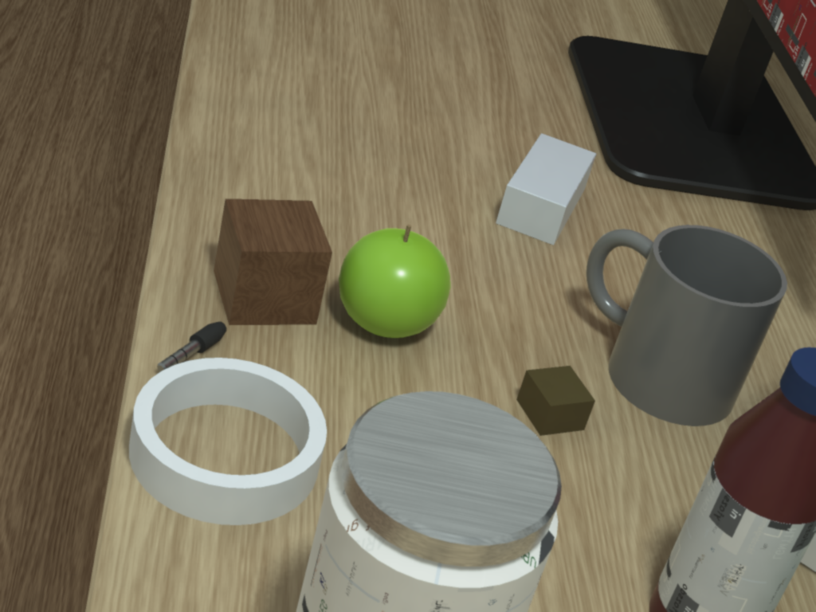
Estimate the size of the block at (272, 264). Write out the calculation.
Actual span ≈ 6.9 cm
Endpoints: (271, 324), (274, 200)
Span in the image = √((274 - 271)² + (324 - 200)²) = 124 px
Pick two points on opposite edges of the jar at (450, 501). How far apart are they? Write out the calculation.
Actual span ≈ 8.8 cm
Endpoints: (323, 501), (559, 501)
Span in the image = 559 - 323 = 236 px
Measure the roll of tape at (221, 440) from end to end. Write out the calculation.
Actual span ≈ 9.0 cm
Endpoints: (131, 424), (321, 458)
Span in the image = √((321 - 131)² + (458 - 424)²) = 193 px
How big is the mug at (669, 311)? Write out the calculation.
Actual span ≈ 10.8 cm
Endpoints: (629, 401), (708, 227)
Span in the image = √((708 - 629)² + (401 - 227)²) = 191 px
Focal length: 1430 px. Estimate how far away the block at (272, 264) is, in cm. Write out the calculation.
Distance from the camera = focal length × actual span / span in the image = 1430 × 6.9 / 124 = 79.6 cm
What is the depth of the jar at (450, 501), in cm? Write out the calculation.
Distance from the camera = focal length × actual span / span in the image = 1430 × 8.8 / 236 = 53.3 cm
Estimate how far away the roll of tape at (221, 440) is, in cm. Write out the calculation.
Distance from the camera = focal length × actual span / span in the image = 1430 × 9.0 / 193 = 66.7 cm
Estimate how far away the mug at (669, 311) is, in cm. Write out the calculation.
Distance from the camera = focal length × actual span / span in the image = 1430 × 10.8 / 191 = 80.9 cm
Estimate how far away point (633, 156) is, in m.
1.018
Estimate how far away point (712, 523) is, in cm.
62.0
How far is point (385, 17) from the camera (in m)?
1.140
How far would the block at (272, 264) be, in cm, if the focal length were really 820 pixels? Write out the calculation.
Distance from the camera = focal length × actual span / span in the image = 820 × 6.9 / 124 = 45.6 cm
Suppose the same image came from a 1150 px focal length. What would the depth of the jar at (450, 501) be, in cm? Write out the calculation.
Distance from the camera = focal length × actual span / span in the image = 1150 × 8.8 / 236 = 42.9 cm
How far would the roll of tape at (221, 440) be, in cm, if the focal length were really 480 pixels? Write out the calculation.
Distance from the camera = focal length × actual span / span in the image = 480 × 9.0 / 193 = 22.4 cm
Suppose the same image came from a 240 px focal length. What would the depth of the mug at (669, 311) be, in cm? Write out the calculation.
Distance from the camera = focal length × actual span / span in the image = 240 × 10.8 / 191 = 13.6 cm
